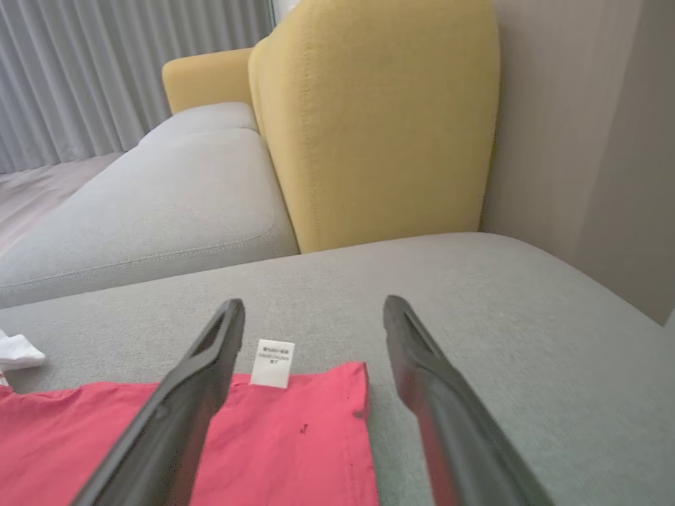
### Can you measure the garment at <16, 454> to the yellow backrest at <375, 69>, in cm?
That's roughly 51.4 cm.

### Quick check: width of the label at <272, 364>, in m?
Maybe 0.026 m.

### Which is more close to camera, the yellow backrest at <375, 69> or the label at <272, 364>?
I'd say the label.

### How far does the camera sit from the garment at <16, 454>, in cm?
Somewhere near 22.0 cm.

